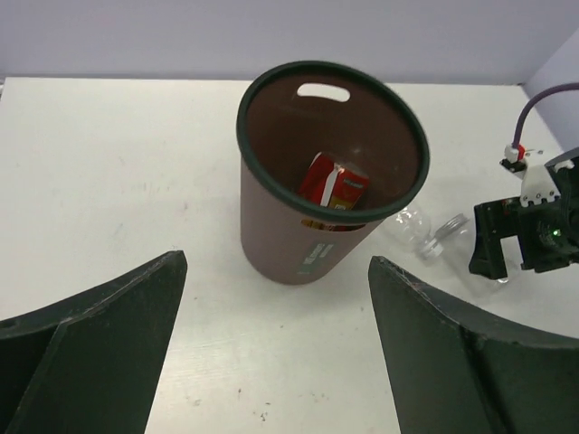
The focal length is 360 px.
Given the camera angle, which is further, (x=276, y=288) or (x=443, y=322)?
(x=276, y=288)

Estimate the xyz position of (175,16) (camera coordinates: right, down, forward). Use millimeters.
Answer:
(-184, -334, 576)

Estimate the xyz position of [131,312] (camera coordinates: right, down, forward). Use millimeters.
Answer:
(-44, 26, 101)

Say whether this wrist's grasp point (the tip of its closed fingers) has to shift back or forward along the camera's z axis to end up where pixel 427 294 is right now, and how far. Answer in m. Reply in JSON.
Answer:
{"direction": "back", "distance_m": 0.051}

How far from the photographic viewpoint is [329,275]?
541 millimetres

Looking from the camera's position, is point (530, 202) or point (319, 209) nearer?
point (319, 209)

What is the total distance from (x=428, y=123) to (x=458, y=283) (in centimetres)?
34.9

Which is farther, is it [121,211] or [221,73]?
[221,73]

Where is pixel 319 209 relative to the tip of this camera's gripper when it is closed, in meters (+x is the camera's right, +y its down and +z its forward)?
(0.032, -0.027, 0.152)

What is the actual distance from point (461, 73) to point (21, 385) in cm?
95.9

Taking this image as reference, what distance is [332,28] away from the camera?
0.65 m

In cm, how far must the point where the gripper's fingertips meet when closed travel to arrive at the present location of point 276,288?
37.6

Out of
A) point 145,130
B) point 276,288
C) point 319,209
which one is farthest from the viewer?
point 145,130

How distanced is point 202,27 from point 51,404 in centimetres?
65.4

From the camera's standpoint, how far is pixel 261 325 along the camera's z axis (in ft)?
1.60

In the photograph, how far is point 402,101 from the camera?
38.5 cm

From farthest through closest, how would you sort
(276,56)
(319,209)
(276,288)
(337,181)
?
(276,56), (276,288), (337,181), (319,209)

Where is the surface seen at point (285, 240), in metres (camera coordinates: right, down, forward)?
(-0.002, 0.020, 0.382)

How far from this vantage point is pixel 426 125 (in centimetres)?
73.6

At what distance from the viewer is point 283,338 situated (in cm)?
48.6

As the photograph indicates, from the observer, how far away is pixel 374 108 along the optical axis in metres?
0.41

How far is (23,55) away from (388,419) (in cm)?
79.3

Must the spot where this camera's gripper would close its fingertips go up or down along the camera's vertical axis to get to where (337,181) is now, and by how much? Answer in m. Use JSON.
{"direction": "up", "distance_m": 0.065}

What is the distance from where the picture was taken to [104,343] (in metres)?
0.09

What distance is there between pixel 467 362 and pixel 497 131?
2.787 feet

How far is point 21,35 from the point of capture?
0.56 meters

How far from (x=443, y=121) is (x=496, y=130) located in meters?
0.12
